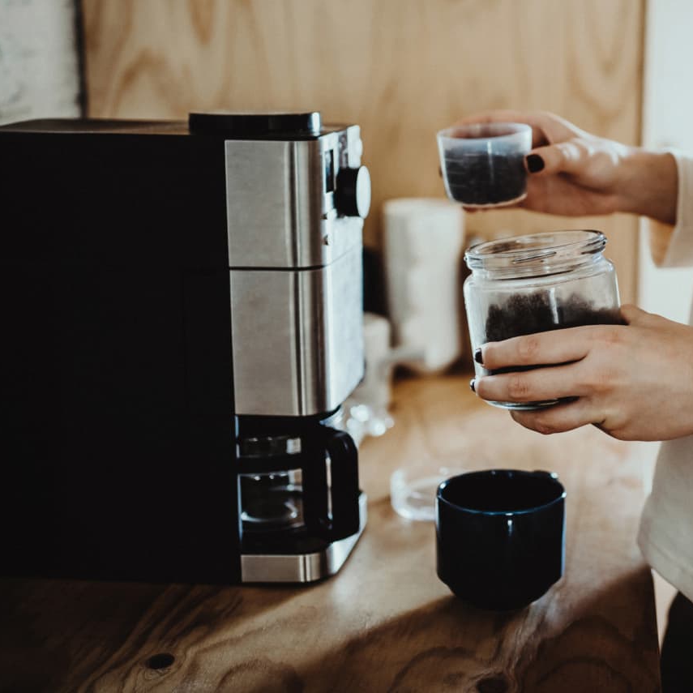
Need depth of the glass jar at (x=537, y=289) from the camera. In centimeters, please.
104.3 cm
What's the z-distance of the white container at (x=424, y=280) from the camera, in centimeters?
172.1 cm
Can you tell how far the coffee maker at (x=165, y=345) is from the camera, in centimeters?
117.2 cm
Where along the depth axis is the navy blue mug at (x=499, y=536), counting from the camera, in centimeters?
112.4 cm
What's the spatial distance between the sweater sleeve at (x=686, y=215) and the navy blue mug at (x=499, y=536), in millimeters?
379 mm
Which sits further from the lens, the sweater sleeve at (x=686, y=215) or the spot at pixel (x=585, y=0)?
The spot at pixel (x=585, y=0)
